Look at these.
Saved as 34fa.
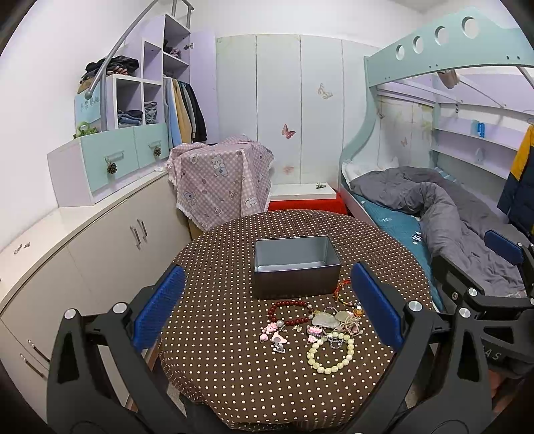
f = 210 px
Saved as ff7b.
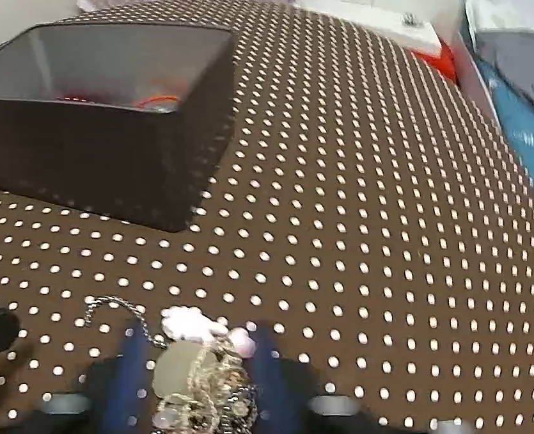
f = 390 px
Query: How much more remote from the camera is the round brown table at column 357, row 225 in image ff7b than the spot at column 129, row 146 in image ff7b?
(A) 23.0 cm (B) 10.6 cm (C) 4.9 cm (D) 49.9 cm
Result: C
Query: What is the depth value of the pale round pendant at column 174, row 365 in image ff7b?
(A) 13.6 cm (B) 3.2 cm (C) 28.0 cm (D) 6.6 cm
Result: A
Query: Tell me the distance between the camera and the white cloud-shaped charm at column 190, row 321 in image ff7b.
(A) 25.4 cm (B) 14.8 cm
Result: B
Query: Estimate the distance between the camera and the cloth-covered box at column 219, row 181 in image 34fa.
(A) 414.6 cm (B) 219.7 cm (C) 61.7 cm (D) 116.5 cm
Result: D
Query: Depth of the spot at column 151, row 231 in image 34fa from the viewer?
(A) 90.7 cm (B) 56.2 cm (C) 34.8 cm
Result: A
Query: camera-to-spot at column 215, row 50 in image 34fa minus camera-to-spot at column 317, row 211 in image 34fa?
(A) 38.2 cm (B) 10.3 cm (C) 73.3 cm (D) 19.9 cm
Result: C
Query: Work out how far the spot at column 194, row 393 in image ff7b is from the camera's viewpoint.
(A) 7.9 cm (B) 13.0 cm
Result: B
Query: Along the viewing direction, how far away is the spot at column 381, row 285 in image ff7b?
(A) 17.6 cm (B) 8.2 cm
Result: A
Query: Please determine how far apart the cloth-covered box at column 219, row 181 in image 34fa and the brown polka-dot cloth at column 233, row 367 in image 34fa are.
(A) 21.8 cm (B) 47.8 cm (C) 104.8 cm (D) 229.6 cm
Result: C
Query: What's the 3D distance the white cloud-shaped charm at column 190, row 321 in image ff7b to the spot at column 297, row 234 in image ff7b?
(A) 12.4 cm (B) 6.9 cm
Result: B
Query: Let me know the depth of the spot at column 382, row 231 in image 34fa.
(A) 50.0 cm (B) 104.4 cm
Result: A
